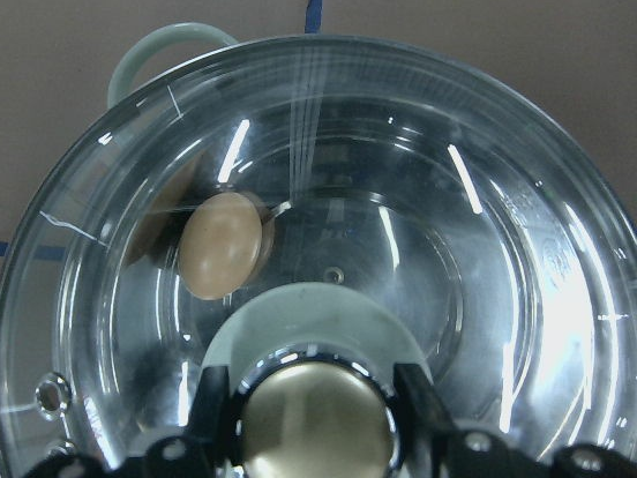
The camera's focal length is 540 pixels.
**How far laterally do the gripper fingers have to travel to be aligned with the tan egg at pixel 223,234?
(A) right 0.04 metres
(B) left 0.04 metres**
B

